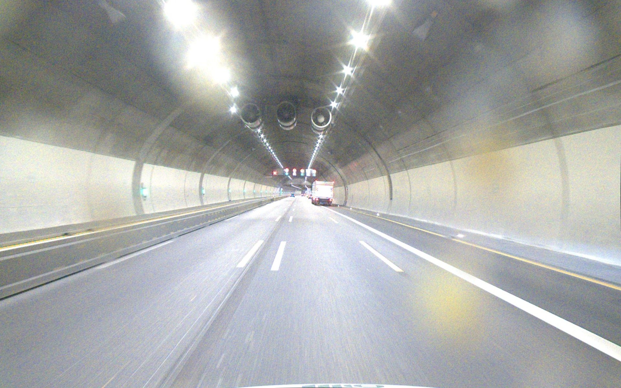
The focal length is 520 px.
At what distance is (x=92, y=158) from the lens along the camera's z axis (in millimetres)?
23681

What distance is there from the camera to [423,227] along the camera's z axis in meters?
23.8

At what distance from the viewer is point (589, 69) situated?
11.6 m

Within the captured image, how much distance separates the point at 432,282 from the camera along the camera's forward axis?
9.18 metres

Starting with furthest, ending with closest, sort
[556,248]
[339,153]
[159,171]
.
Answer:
1. [339,153]
2. [159,171]
3. [556,248]

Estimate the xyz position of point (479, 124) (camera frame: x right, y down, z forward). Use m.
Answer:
(6.01, -2.30, 19.15)

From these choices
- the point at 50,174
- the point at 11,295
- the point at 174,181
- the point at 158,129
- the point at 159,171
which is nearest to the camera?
the point at 11,295

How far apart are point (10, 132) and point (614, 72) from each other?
17.1m

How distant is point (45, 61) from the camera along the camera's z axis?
16125 millimetres

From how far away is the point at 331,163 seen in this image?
260ft

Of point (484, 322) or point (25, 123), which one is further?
point (25, 123)

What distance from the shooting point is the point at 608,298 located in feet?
26.0

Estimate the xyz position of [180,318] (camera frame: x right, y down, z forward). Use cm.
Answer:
(-162, 146, 628)

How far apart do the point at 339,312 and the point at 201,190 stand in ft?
151

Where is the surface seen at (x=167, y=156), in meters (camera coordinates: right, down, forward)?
(-10.16, -2.22, 35.68)

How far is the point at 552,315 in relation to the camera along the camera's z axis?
22.2 ft

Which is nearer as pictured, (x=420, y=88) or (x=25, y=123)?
(x=25, y=123)

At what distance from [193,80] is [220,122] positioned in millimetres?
13515

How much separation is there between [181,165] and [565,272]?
34.0m

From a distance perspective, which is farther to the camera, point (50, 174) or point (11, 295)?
point (50, 174)

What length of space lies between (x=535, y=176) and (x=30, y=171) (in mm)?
17040

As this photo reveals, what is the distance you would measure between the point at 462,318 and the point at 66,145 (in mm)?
18743

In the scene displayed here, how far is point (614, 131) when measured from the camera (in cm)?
1181
